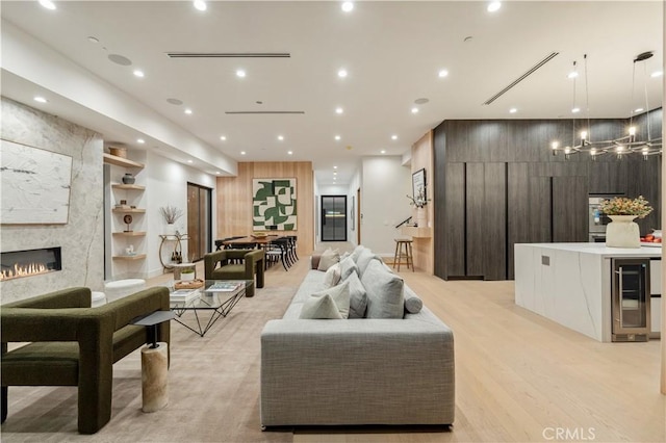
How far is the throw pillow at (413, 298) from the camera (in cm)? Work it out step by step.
Endpoints: (407, 285), (408, 313)
True size ≈ 19.6 cm
Size in pixels = √((408 - 407)² + (313 - 285)²) = 28 px
Focal length ≈ 300 px
Distance from the camera = focal length · true size / size in pixels = 300 · 19.6 / 28 = 210.0 cm
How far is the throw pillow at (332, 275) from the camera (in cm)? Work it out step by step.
Endpoints: (333, 264), (331, 287)
True size ≈ 22.0 cm
Size in pixels = √((333 - 331)² + (287 - 264)²) = 23 px
Distance from the camera = focal length · true size / size in pixels = 300 · 22.0 / 23 = 287.0 cm
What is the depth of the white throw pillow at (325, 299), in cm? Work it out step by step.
Endpoints: (301, 308), (349, 308)
True size ≈ 32.7 cm
Size in pixels = 349 - 301 = 48 px
Distance from the camera = focal length · true size / size in pixels = 300 · 32.7 / 48 = 204.4 cm
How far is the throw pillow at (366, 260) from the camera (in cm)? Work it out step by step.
Endpoints: (357, 272), (379, 257)
True size ≈ 28.8 cm
Size in pixels = √((379 - 357)² + (272 - 257)²) = 27 px
Distance from the camera = focal length · true size / size in pixels = 300 · 28.8 / 27 = 320.0 cm
